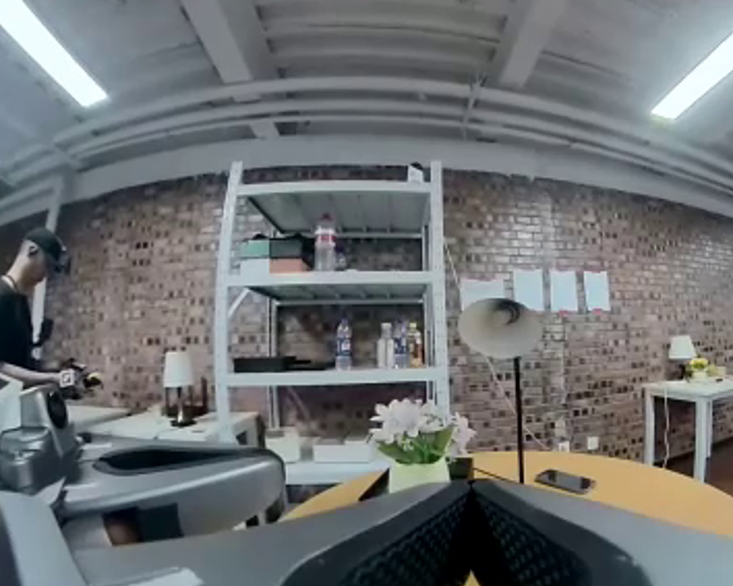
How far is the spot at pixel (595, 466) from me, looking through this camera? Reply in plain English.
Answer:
The camera sees the spot at pixel (595, 466) at a depth of 62 cm.
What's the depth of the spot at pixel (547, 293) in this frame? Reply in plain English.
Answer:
In this image, the depth of the spot at pixel (547, 293) is roughly 183 cm.
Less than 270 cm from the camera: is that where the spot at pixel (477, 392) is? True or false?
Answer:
True
